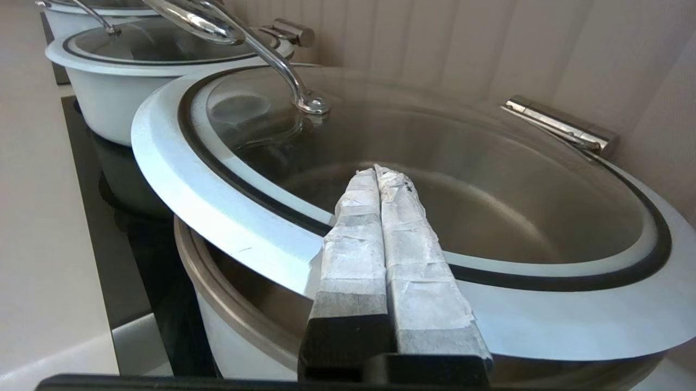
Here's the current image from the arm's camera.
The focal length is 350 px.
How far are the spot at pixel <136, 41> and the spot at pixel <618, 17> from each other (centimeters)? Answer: They're about 60.3 centimeters apart.
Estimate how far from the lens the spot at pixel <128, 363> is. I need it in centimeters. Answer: 23.1 centimeters from the camera.
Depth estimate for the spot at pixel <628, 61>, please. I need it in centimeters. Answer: Roughly 30.7 centimeters.
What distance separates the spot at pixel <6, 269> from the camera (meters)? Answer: About 0.288 meters from the camera.
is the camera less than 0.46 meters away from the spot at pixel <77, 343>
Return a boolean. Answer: true
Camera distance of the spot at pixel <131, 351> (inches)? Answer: I'd estimate 9.3 inches.
